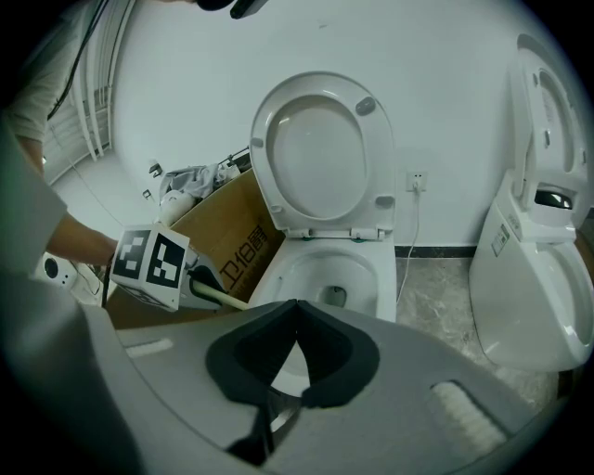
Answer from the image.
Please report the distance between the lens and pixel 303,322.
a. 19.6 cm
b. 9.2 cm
b.
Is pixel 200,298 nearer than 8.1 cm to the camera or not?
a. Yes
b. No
b.
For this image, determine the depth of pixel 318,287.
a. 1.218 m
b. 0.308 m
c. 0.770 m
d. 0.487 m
d.
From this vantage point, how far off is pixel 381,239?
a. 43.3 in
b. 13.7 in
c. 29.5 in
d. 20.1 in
b.
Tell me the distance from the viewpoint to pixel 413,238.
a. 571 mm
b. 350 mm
a.
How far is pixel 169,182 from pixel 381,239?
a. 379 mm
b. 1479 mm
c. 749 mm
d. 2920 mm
c.
